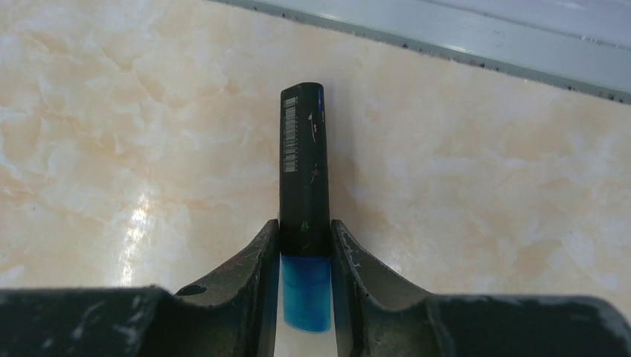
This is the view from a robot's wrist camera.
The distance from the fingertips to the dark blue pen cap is one inch.
